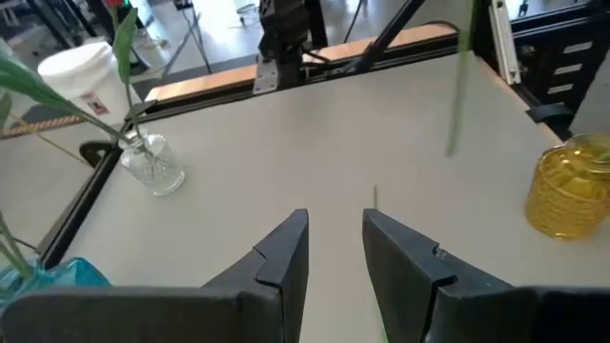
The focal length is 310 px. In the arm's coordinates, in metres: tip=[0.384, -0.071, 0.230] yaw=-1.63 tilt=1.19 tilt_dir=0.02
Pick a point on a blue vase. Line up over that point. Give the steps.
Blue vase: pixel (74, 272)
Where the gripper would land: below the picture
Error right in the picture ≈ -0.278 m
Error up in the picture ≈ 0.092 m
Picture right, in the arm's axes = (cos(yaw), sin(yaw)) = (cos(-1.63), sin(-1.63)) = (-0.059, -0.998)
Picture up, in the arm's axes = (-sin(yaw), cos(yaw)) = (0.998, -0.059)
Move = error right * picture right + error up * picture up = -0.278 * (-0.059, -0.998) + 0.092 * (0.998, -0.059) = (0.108, 0.272) m
Goal = tip + move = (0.384, -0.071) + (0.108, 0.272) = (0.492, 0.201) m
Distance to move = sqrt(0.108^2 + 0.272^2) = 0.293 m
Lined up to begin with (within 0.02 m)? 0.293 >= 0.02, so no
